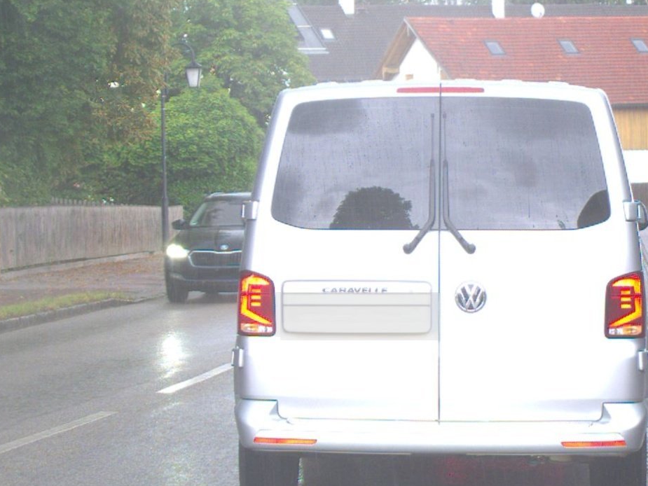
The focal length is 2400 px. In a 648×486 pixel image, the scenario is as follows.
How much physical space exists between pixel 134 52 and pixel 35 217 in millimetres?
6100

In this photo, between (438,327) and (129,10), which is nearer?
(438,327)

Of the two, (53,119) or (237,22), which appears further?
(237,22)

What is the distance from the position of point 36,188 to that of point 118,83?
4023 mm

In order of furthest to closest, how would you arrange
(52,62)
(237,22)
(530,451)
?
1. (237,22)
2. (52,62)
3. (530,451)

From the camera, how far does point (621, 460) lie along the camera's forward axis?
1003cm

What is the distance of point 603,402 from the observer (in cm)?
1011

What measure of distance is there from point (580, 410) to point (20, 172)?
28821 mm

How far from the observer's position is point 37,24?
37.9 meters

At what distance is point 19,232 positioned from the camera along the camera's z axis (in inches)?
1485

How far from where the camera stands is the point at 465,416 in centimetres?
1012

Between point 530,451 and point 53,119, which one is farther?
point 53,119

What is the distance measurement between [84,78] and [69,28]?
3.24 feet

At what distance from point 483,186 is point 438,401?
92 cm

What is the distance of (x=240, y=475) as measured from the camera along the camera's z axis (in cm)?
1007

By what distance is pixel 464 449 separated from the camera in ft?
33.0

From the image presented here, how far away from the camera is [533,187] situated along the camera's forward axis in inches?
399

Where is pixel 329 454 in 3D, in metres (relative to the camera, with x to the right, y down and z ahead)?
(0.02, 0.89, 10.14)

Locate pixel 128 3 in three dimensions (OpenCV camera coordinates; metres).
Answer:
(-3.44, -4.19, 42.19)

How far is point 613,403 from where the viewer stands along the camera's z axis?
10092 mm

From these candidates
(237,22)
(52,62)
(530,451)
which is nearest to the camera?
(530,451)

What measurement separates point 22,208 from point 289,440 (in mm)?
28124

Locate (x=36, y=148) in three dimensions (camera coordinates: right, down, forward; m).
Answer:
(-4.71, -1.55, 39.29)
